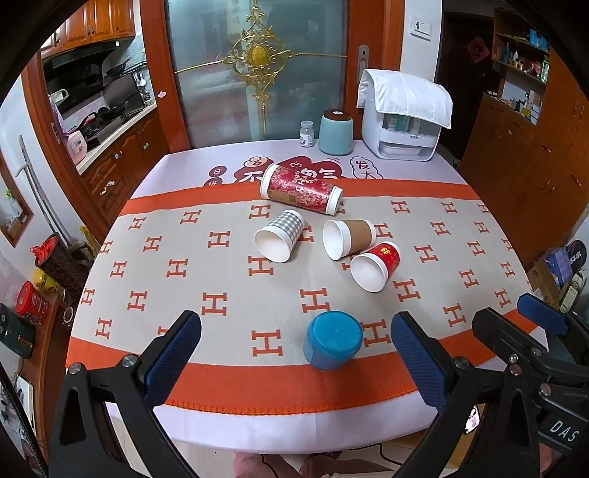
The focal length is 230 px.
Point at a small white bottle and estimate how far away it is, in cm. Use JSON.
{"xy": [307, 133], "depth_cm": 69.9}
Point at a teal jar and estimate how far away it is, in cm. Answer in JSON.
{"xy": [336, 131], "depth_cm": 62.5}
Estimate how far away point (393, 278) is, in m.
0.403
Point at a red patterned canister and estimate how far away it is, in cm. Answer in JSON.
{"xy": [283, 185], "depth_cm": 47.9}
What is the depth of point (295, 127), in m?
0.804
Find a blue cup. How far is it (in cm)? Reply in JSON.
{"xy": [334, 334], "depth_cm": 24.5}
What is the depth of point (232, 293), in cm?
39.0
